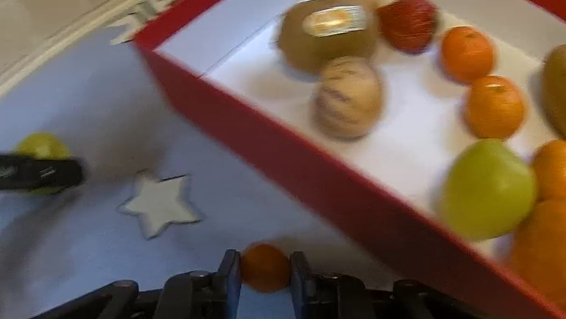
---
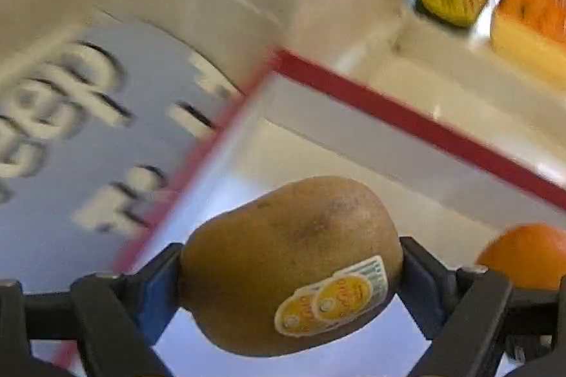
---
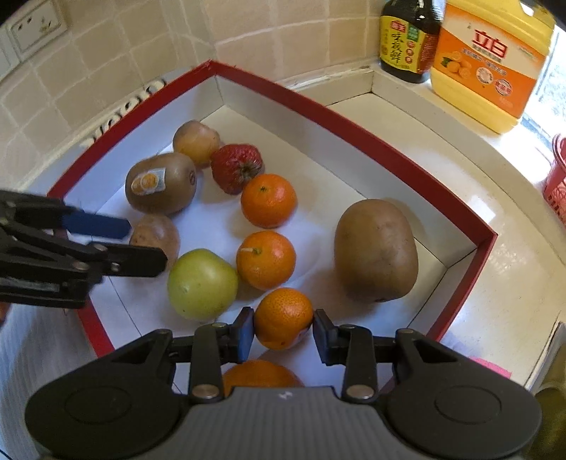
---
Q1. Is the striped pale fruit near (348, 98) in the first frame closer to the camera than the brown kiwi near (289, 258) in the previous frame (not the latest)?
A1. No.

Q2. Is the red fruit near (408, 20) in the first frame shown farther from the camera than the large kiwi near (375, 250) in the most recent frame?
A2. Yes.

